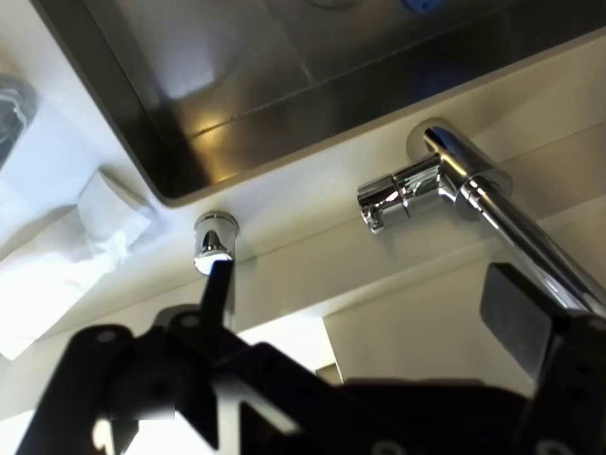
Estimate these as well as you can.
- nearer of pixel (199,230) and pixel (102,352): pixel (102,352)
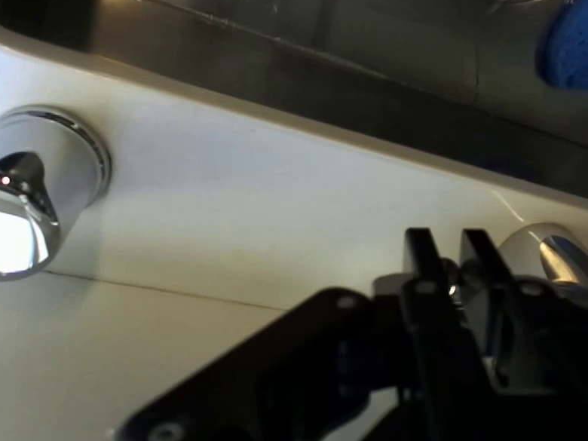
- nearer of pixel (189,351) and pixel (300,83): pixel (189,351)
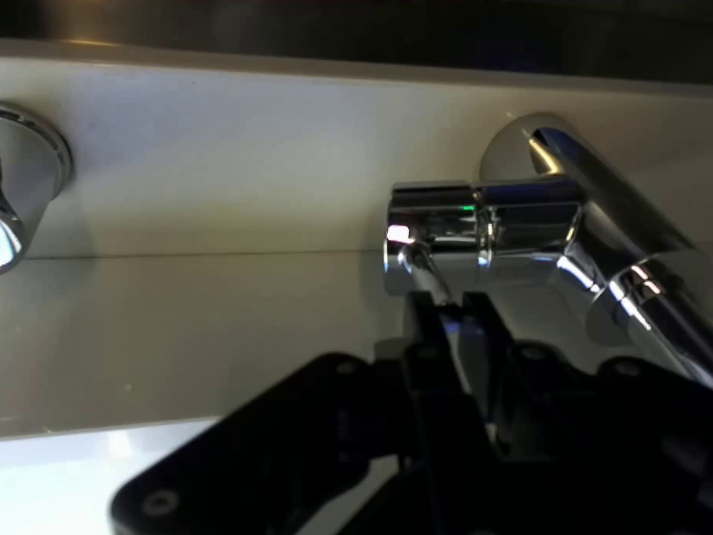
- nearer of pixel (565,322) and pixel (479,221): pixel (479,221)
